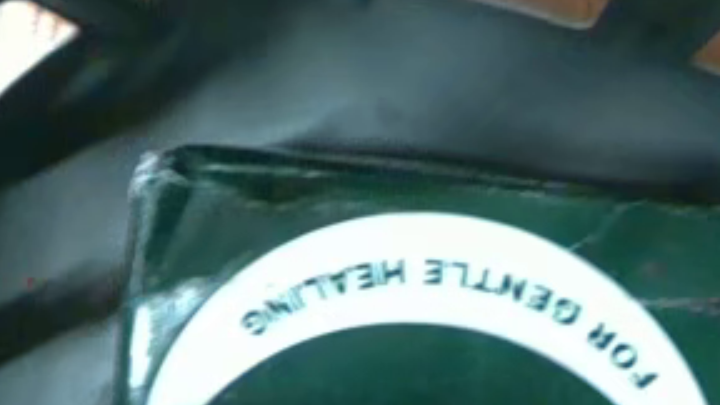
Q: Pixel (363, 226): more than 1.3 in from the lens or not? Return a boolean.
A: True
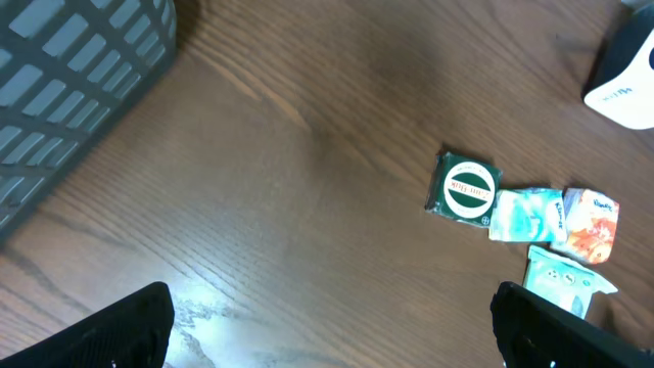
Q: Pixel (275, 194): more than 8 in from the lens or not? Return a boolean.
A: True
